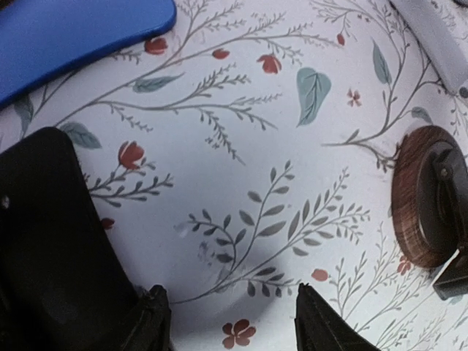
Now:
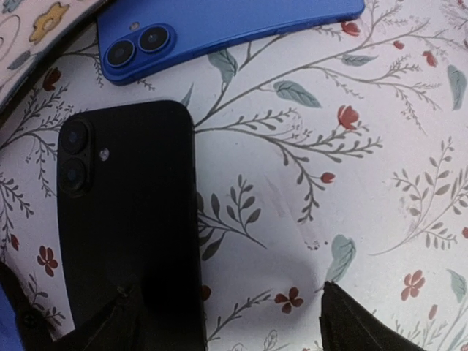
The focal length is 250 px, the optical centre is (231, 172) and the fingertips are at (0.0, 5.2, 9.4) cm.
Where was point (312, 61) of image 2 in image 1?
[100, 95]
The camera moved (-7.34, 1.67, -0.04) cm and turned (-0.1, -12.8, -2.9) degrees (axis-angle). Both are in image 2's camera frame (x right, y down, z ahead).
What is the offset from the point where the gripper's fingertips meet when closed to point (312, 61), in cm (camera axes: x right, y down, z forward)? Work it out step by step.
Same point in image 1: (100, 95)
Lens distortion: too large to triangulate
Estimated depth ≈ 10.9 cm
Right of the camera ≈ 3.9 cm
Down from the camera ≈ -5.4 cm
From the fingertips = (right, down, depth) − fingertips = (3.9, -5.4, 10.9) − (0.0, 5.2, 9.4) = (3.9, -10.6, 1.5) cm
Would closing now pinch that exact spot? no
